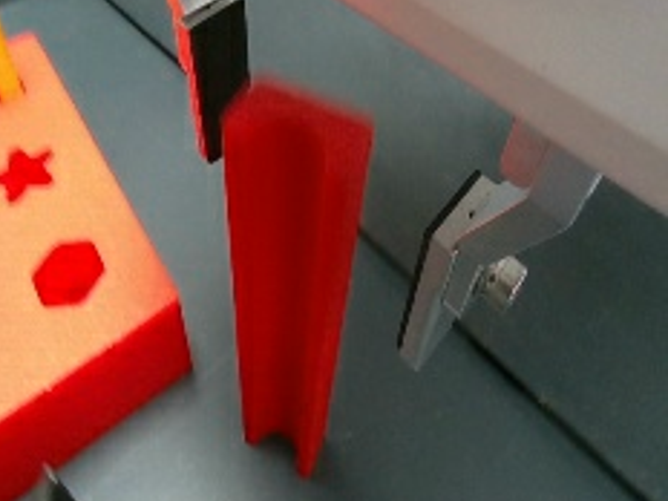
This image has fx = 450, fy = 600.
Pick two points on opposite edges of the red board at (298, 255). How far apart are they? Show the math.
True size ~ 14.8 cm
Edge pixels: (298, 93), (298, 467)
Apparent size = 467 - 93 = 374 px
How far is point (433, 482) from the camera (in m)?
0.237
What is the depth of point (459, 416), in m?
0.255
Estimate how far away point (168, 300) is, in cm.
22.2
